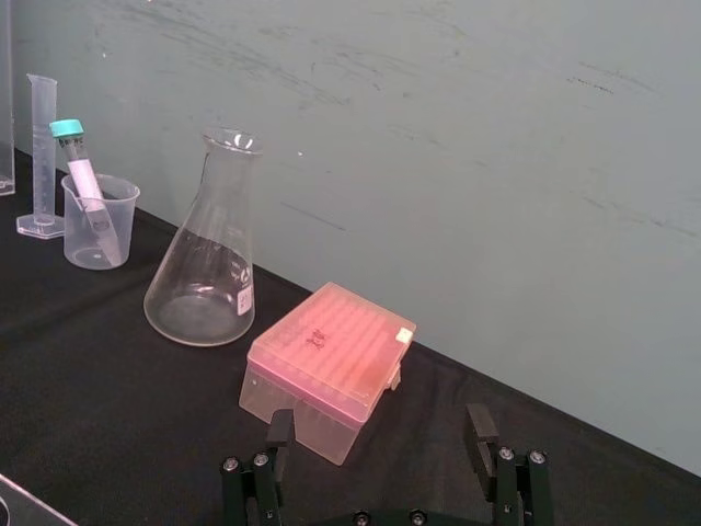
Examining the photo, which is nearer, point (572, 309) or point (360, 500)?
point (360, 500)

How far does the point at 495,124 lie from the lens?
572mm

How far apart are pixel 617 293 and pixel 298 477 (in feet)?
1.714

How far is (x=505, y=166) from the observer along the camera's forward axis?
58.3cm

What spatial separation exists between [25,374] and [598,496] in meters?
0.407

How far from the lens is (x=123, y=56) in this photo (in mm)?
736

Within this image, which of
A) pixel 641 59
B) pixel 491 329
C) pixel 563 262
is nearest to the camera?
pixel 641 59

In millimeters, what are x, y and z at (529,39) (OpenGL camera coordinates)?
(217, 285, -529)

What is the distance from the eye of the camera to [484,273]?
641 millimetres

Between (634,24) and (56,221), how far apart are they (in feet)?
2.139

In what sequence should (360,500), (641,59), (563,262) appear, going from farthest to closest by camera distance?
(563,262) → (641,59) → (360,500)

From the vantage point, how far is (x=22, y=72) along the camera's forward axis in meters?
0.822

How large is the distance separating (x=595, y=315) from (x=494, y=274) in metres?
0.149

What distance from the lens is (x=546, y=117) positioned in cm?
54.8

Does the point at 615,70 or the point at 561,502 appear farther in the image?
the point at 615,70

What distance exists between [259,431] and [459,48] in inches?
20.59

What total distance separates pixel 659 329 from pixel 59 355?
683mm

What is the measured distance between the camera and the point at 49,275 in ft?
1.121

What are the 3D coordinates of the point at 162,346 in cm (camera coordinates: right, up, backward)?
(-14.1, -5.6, -31.5)

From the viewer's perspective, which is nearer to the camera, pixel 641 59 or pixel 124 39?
pixel 641 59

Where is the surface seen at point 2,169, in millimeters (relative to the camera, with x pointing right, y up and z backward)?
(-337, 97, -410)

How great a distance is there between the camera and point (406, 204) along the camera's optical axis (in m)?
0.649

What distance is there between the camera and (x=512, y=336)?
65.9 cm
